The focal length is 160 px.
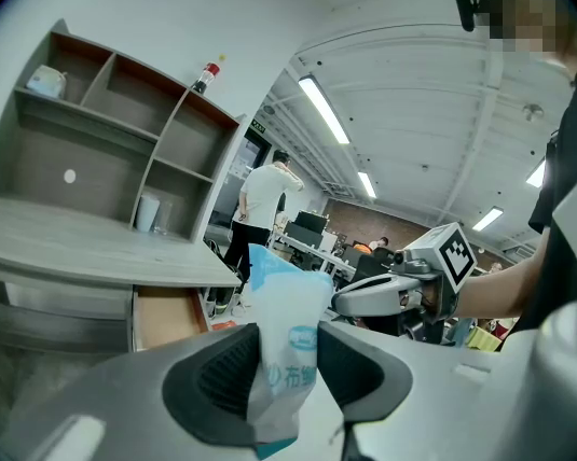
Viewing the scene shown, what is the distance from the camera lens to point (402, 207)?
454.3cm

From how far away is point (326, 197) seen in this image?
20.108ft

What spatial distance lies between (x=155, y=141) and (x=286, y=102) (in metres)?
2.865

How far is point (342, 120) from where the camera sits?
8.113 feet

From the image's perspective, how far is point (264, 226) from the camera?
1605 mm

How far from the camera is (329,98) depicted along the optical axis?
2117mm

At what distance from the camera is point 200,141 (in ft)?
2.109

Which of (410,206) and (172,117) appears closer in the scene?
(172,117)

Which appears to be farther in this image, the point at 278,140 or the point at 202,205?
the point at 278,140

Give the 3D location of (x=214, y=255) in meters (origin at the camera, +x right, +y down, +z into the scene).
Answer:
(-0.302, 0.100, 0.618)

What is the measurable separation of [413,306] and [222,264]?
575 millimetres

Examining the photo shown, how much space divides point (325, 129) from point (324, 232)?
2.040 metres

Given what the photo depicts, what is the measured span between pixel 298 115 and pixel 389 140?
171.7 cm

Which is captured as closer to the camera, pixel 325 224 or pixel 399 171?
pixel 325 224

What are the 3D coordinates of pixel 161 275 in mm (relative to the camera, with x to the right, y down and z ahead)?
(-307, 103, 322)

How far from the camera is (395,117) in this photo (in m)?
1.886

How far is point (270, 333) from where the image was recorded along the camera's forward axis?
0.318 ft

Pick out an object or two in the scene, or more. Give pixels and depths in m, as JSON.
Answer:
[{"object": "packet", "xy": [289, 317], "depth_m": 0.099}]
